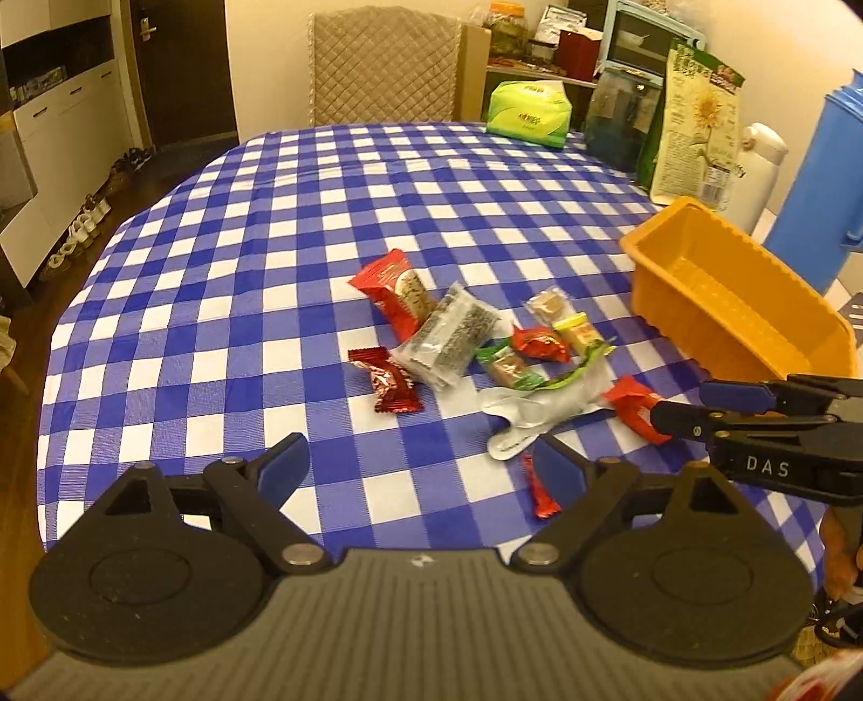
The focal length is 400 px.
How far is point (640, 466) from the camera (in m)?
0.230
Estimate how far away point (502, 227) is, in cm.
40.2
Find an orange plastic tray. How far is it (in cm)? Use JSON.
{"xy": [723, 297], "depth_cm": 36.0}
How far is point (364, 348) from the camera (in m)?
0.265
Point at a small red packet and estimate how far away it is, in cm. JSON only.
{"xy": [630, 398], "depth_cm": 24.1}
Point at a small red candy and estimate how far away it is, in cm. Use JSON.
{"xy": [391, 383], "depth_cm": 24.7}
